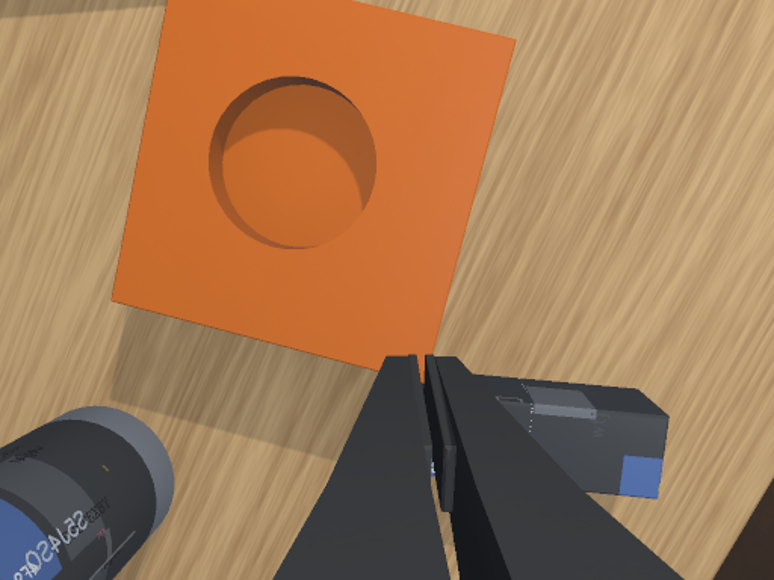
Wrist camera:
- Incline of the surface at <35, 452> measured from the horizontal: 90 degrees
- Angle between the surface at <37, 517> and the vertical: 0 degrees
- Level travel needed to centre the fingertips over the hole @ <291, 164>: 60 mm
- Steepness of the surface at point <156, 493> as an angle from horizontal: 89 degrees
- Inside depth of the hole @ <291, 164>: 12 mm
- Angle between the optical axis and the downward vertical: 8 degrees
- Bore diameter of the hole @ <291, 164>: 48 mm
